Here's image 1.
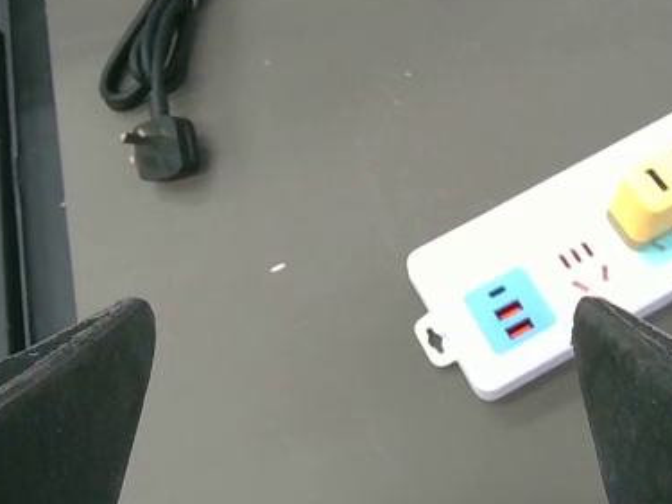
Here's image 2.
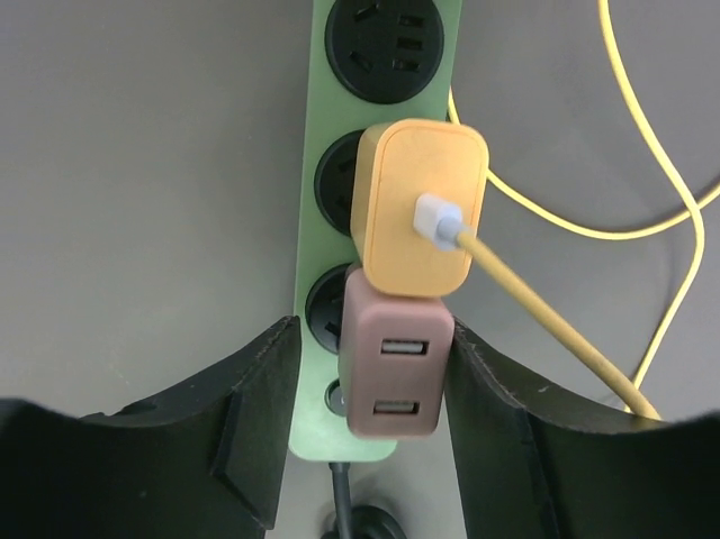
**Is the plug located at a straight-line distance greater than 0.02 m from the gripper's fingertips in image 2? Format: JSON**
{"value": true}

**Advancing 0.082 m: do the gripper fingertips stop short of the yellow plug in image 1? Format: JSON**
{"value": true}

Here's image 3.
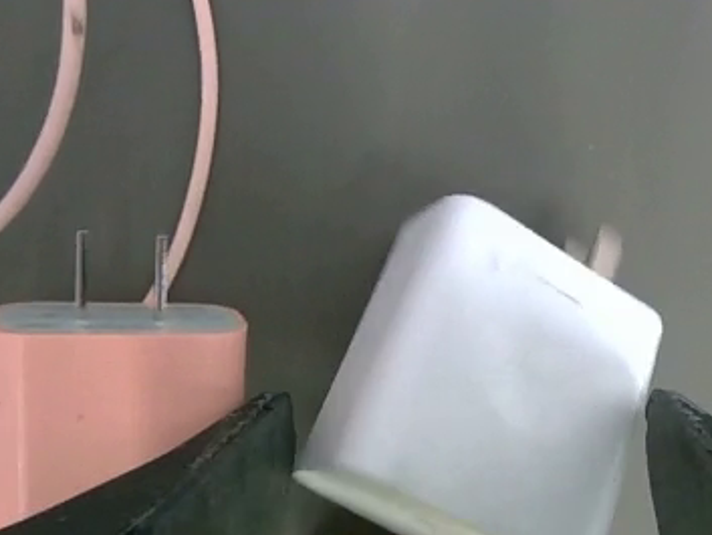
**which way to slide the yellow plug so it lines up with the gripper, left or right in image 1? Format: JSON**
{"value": "left"}

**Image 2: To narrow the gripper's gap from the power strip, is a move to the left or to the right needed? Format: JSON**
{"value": "left"}

